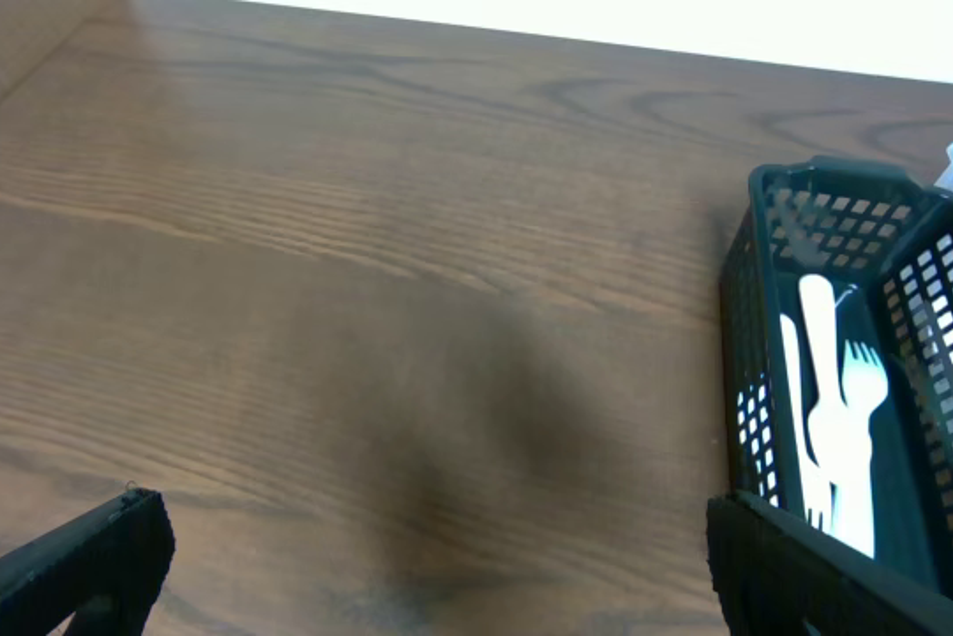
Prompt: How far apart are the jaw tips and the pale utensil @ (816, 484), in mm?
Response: Something like 327 mm.

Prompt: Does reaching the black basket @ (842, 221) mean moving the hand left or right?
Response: The black basket @ (842, 221)? right.

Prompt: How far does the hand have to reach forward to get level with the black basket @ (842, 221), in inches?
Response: I'd say 11.7 in.

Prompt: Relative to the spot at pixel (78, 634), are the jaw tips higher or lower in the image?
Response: In the image, the jaw tips appear higher than the spot at pixel (78, 634).

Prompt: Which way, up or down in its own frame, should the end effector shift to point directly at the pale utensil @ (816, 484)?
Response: Move down.

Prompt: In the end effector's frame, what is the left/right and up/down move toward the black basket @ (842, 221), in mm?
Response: Go 273 mm right and 36 mm down.

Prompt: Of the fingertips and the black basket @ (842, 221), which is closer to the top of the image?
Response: The black basket @ (842, 221) is nearer the top of the image than the fingertips.

